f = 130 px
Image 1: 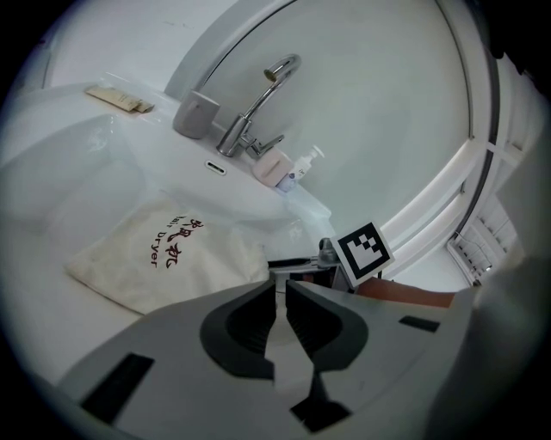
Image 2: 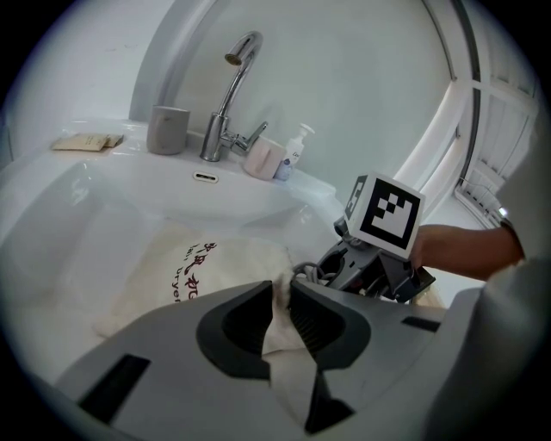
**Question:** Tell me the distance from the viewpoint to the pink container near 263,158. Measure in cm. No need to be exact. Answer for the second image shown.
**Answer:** About 28 cm

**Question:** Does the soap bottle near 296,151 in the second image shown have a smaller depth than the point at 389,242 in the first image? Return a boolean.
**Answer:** True

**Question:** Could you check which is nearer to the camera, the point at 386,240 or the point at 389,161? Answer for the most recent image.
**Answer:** The point at 386,240

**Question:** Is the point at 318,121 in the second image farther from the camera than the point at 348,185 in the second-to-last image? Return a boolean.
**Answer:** False

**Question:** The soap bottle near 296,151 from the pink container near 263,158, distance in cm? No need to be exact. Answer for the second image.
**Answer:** About 11 cm

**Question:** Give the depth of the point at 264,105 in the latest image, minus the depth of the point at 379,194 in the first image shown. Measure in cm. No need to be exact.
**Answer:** -39 cm

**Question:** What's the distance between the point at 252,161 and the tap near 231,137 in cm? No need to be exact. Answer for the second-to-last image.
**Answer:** About 10 cm

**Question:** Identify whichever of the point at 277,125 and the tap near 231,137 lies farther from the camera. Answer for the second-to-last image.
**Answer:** The point at 277,125

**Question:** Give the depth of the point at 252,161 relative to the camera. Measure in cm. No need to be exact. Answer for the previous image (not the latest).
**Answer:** About 37 cm

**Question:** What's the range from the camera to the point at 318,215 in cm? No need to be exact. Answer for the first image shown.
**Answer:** About 58 cm

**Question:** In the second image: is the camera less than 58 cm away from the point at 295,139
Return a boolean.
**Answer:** True

